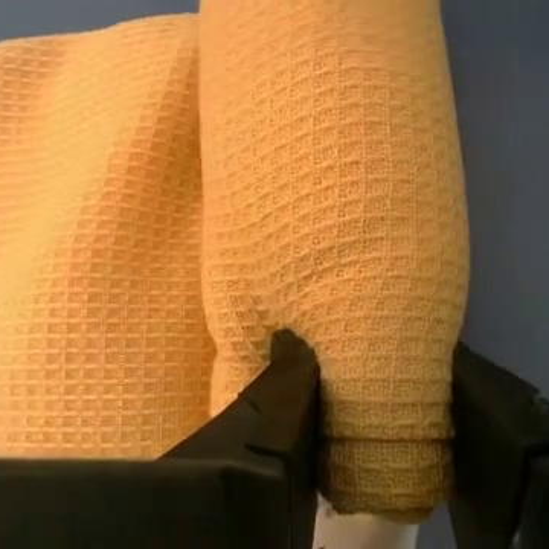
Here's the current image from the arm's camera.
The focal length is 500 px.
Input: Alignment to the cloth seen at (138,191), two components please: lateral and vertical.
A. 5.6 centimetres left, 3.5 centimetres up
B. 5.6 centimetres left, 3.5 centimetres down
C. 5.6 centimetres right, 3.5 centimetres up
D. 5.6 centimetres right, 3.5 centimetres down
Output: A
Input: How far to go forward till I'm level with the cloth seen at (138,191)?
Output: 2.1 centimetres.
